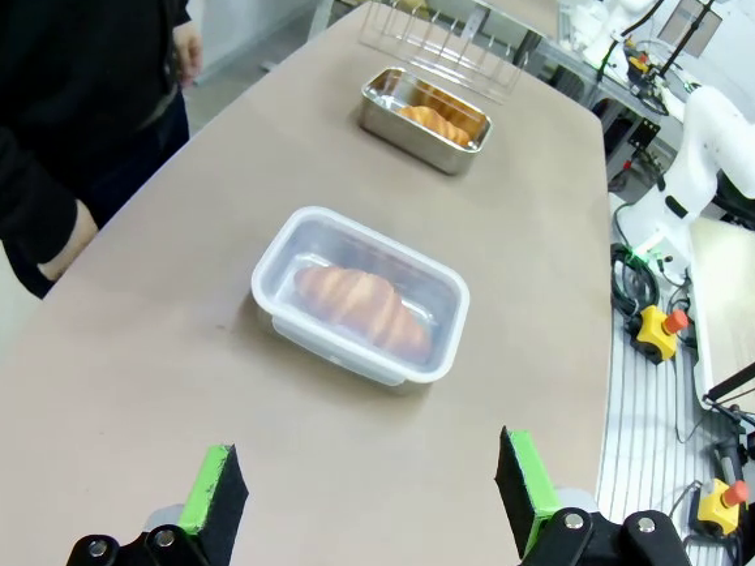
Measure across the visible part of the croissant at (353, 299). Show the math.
Physical size ≈ 14.9 cm
Endpoints: (299, 271), (431, 340)
Apparent size = √((431 - 299)² + (340 - 271)²) = 149 px
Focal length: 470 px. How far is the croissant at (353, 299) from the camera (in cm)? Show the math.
Depth = focal length × physical size / apparent size = 470 × 14.9 / 149 = 47.0 cm
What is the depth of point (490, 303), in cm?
54.5
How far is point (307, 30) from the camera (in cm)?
253.7
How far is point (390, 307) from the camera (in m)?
0.45
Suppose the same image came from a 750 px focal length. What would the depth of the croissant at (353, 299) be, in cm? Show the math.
Depth = focal length × physical size / apparent size = 750 × 14.9 / 149 = 75.0 cm
